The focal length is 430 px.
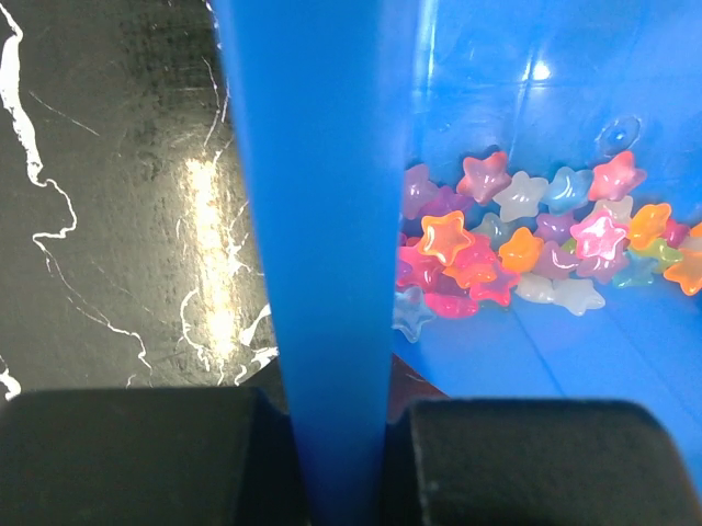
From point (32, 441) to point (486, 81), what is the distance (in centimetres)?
15.5

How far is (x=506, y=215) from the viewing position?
168mm

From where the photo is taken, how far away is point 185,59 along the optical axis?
148 mm

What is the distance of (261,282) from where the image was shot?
18.3cm

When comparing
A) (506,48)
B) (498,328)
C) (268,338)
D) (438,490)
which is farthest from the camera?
(268,338)

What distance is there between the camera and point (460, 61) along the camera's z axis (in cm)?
14.3

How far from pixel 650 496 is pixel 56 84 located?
0.18m

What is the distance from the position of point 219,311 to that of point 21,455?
0.16m

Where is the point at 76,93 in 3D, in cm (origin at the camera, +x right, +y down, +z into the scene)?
(-9.6, -6.0, 14.6)

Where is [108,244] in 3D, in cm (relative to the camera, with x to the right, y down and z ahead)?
(-9.6, -0.9, 16.6)

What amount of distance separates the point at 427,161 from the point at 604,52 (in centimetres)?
7.0

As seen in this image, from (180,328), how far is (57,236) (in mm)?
59

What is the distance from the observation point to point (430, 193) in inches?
6.34

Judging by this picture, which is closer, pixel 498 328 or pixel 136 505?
pixel 136 505

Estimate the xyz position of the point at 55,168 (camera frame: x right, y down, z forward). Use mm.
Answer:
(-108, -36, 153)

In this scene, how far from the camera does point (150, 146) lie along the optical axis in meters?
0.16

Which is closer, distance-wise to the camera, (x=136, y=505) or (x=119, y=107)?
(x=136, y=505)

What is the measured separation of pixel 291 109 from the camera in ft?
0.10

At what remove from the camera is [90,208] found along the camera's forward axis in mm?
160

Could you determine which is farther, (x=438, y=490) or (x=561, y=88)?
(x=561, y=88)

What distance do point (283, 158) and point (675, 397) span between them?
0.17 m

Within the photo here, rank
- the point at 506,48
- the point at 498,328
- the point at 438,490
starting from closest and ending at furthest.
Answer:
the point at 438,490
the point at 506,48
the point at 498,328

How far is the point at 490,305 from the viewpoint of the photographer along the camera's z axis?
0.17 metres
